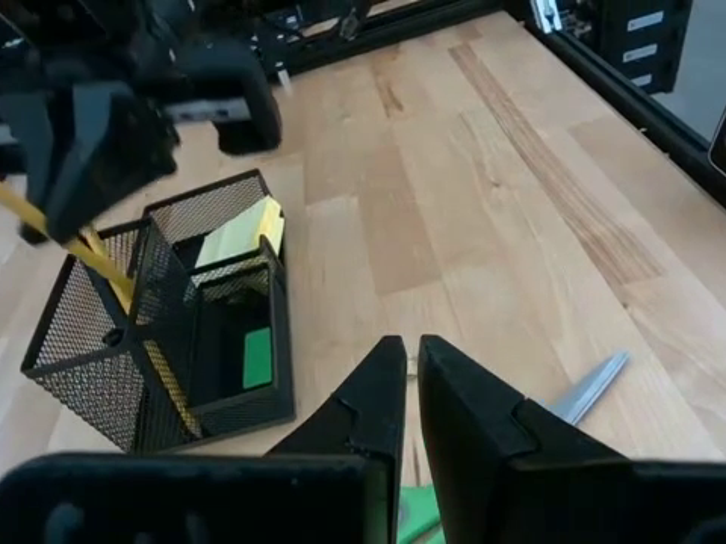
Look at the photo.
1. Left/right offset of the small green block at column 257, row 358 with respect to the end effector?
7.3 centimeters to the left
2. How far ahead of the fingertips, in the direction they point, is the small green block at column 257, row 358?
17.9 centimeters
